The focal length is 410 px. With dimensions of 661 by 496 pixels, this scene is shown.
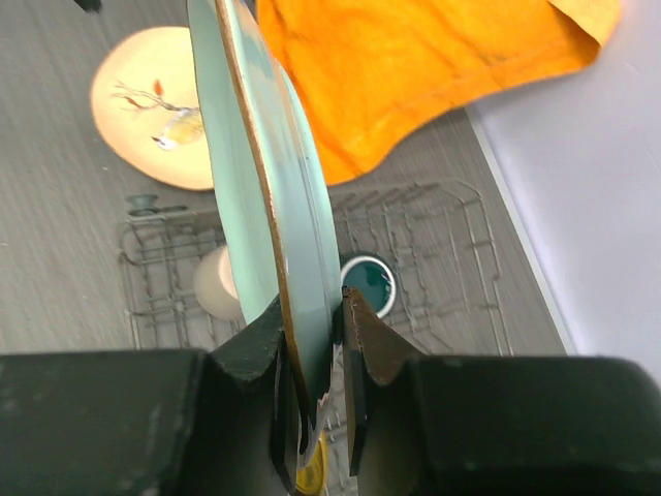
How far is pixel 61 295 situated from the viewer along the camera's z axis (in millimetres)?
421

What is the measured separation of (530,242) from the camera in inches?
26.20

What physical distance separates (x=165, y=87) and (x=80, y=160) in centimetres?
13.0

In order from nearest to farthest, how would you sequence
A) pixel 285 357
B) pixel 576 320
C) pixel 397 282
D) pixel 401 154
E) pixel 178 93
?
pixel 285 357
pixel 178 93
pixel 397 282
pixel 401 154
pixel 576 320

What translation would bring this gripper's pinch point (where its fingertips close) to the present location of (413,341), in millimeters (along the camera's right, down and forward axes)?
(114, 110, 401)

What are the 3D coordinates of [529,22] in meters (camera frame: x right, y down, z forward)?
(0.231, -0.263, 0.467)

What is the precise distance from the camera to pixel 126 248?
17.72 inches

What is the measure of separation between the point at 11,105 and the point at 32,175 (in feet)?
0.261

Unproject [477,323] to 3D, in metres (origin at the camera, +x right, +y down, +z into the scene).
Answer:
(0.214, 0.112, 0.593)

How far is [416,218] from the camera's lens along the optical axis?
587 mm

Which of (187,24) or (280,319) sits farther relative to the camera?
(187,24)

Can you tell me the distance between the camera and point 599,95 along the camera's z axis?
50.8cm

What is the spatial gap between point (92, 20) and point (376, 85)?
0.347 m

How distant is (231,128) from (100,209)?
0.363 m

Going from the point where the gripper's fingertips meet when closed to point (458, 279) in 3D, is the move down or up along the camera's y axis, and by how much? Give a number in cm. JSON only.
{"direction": "down", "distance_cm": 2.9}

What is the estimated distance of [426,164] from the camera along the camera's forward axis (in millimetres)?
609

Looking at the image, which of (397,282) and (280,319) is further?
(397,282)

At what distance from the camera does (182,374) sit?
35 mm

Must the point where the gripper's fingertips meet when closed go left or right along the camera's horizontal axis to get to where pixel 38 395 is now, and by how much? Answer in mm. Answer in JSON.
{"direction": "left", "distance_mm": 21}

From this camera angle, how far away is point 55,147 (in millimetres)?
441

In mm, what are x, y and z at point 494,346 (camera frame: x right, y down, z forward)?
(240, 147, 597)

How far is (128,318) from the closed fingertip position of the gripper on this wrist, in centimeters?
36.8

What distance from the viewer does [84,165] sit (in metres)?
0.447

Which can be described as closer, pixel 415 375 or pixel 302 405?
pixel 415 375

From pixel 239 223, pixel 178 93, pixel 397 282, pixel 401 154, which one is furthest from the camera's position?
pixel 401 154

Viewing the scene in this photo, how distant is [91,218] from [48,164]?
0.073m

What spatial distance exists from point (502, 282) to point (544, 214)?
0.133m
